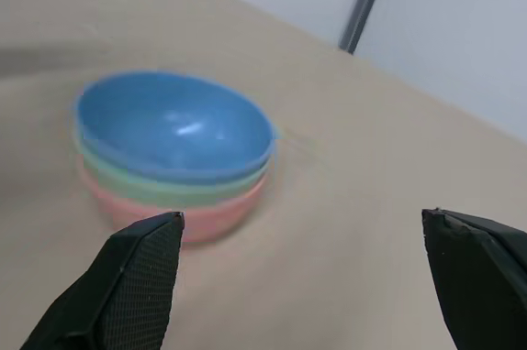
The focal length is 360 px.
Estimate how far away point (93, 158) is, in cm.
21.4
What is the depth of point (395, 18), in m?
0.862
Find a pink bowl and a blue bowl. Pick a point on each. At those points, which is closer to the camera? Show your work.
Pink bowl: pixel (207, 224), depth: about 24.2 cm
Blue bowl: pixel (169, 127), depth: about 29.3 cm
Comparison: 24.2 < 29.3
Answer: pink bowl
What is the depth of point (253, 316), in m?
0.232
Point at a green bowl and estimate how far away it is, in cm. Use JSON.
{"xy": [149, 191], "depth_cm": 21.0}
